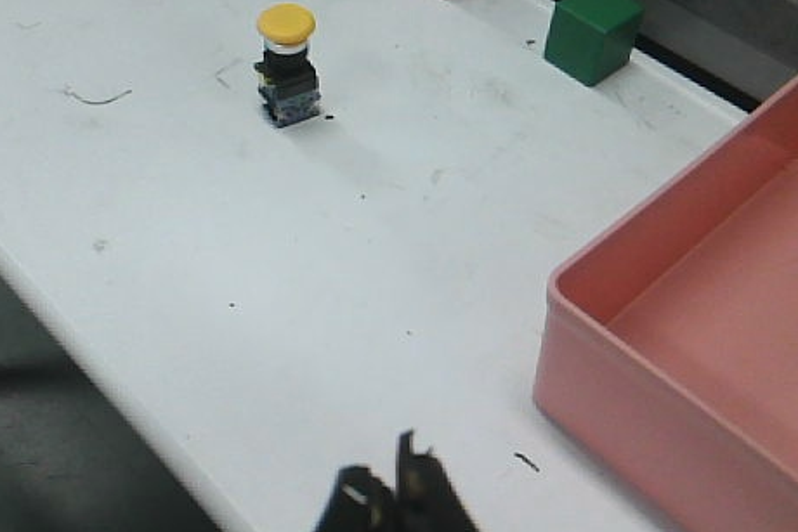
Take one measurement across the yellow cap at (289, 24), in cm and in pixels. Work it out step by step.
Physical span ≈ 3.7 cm
Edges: (257, 24), (314, 24)
Span in pixels = 314 − 257 = 57 px
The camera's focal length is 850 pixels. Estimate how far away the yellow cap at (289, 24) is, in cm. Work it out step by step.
Distance = focal length × physical span ÷ span in pixels = 850 × 3.7 ÷ 57 = 55.2 cm
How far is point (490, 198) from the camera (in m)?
0.58
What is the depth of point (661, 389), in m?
0.38
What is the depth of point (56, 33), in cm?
65.7
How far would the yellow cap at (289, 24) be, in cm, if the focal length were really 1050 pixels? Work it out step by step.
Distance = focal length × physical span ÷ span in pixels = 1050 × 3.7 ÷ 57 = 68.2 cm
